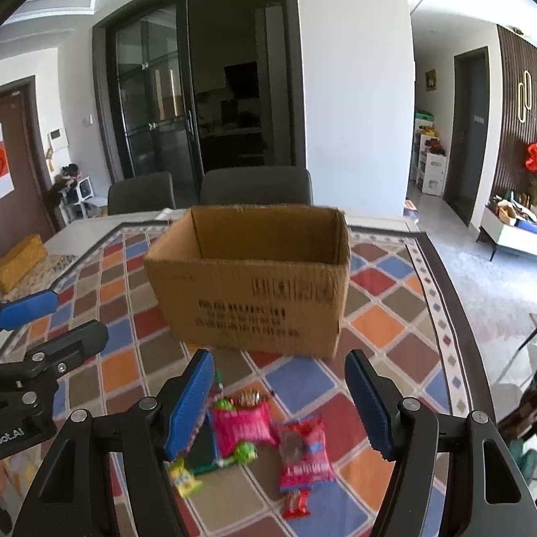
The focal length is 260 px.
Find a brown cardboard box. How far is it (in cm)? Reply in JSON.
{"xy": [249, 278], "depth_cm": 24.9}
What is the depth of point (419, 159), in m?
2.89
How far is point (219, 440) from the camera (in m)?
0.22
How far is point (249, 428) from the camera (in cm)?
22.7
